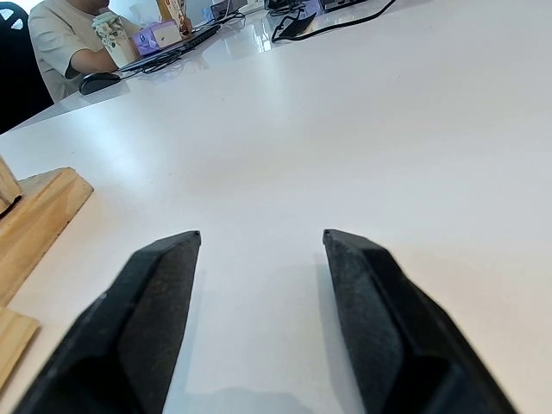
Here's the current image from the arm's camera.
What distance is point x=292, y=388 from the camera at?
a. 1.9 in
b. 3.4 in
b. 3.4 in
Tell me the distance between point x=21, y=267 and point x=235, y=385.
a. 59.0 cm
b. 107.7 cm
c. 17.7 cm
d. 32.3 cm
c. 17.7 cm
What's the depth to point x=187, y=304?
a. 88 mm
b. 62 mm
a. 88 mm
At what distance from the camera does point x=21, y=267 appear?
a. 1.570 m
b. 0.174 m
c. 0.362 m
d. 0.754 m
b. 0.174 m
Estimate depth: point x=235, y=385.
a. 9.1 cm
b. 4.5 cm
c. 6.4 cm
a. 9.1 cm
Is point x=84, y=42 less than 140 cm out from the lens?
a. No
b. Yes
b. Yes
